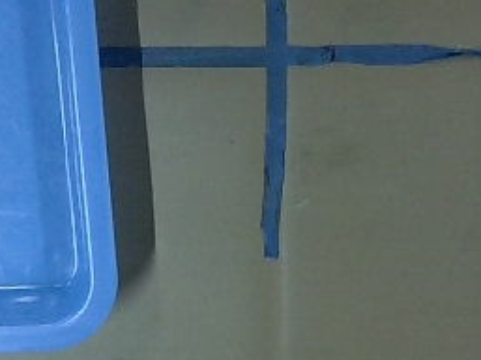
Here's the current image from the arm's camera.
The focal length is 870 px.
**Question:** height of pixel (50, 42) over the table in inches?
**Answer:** 0.0 in

